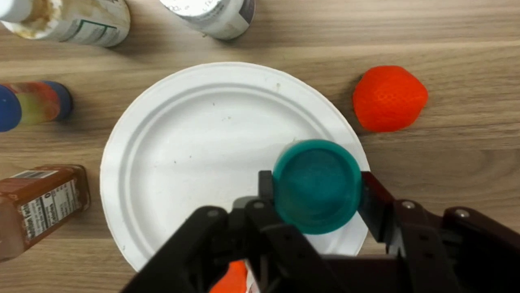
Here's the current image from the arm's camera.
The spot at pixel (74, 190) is 2 cm above the table.
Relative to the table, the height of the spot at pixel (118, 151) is 2 cm.
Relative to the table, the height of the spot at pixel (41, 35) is 7 cm.
